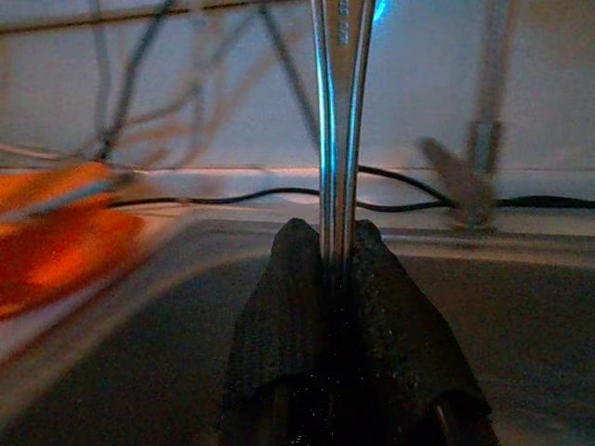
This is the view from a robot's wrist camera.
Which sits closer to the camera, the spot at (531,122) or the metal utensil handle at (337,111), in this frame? the metal utensil handle at (337,111)
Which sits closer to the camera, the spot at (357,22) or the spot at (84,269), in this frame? the spot at (357,22)
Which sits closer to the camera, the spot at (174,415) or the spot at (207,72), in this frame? the spot at (174,415)
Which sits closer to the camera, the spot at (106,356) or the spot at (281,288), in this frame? the spot at (281,288)
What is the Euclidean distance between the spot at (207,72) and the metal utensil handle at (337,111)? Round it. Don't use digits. thirteen inches
